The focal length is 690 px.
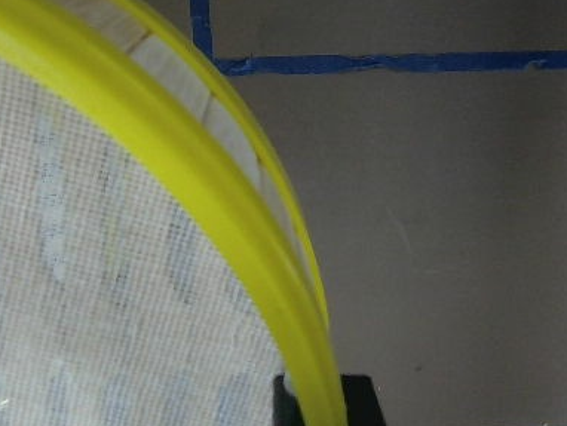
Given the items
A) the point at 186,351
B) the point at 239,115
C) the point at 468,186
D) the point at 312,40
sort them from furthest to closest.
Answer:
the point at 468,186, the point at 312,40, the point at 186,351, the point at 239,115

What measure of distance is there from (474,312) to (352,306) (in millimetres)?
73

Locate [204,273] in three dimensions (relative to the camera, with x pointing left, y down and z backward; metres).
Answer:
(0.017, 0.013, -0.152)

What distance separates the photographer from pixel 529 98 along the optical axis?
0.373 m

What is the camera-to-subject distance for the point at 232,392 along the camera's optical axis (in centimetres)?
16.2

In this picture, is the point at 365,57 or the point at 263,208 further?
the point at 365,57

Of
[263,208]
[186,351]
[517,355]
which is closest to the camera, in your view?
[263,208]

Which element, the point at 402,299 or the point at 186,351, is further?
the point at 402,299

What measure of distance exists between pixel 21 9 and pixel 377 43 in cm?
28.9

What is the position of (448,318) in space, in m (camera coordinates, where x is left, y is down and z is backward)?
(-0.099, 0.063, -0.418)

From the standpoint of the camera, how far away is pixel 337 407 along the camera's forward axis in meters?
0.127

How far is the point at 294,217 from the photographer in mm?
141

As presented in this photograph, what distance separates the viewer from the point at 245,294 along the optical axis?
0.490ft

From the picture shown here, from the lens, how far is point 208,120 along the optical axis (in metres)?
0.109

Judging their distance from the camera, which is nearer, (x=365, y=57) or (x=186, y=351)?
(x=186, y=351)

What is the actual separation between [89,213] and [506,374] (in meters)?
0.349

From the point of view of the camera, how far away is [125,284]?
0.523 ft

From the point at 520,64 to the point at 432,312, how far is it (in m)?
0.153

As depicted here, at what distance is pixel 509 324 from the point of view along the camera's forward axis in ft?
1.381

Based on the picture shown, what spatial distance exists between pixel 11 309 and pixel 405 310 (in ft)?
0.947

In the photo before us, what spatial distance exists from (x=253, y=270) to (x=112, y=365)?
0.254 ft

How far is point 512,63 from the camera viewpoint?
1.200 ft

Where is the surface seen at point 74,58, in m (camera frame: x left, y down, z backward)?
(0.028, -0.021, -0.092)
